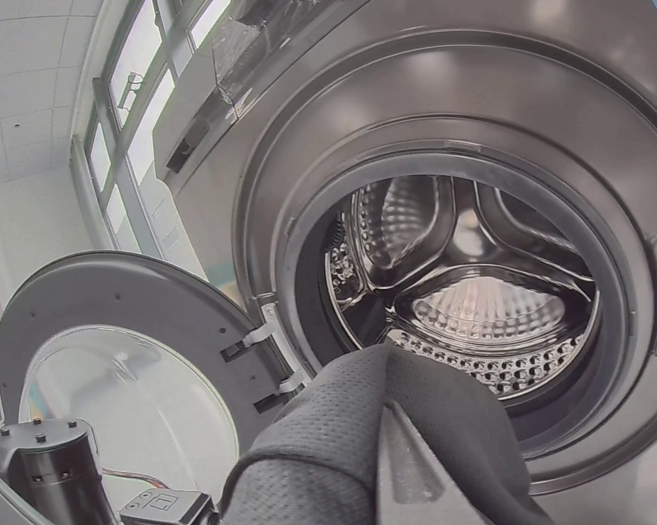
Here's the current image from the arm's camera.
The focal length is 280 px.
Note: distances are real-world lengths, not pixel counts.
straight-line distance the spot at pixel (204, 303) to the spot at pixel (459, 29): 0.342m
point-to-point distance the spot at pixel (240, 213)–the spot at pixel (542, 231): 0.441m
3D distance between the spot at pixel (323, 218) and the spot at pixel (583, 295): 0.456m
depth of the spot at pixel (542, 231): 0.369m
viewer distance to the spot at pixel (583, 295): 0.360m
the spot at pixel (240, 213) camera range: 0.302m
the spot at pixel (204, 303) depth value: 0.311m
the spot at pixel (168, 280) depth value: 0.302m
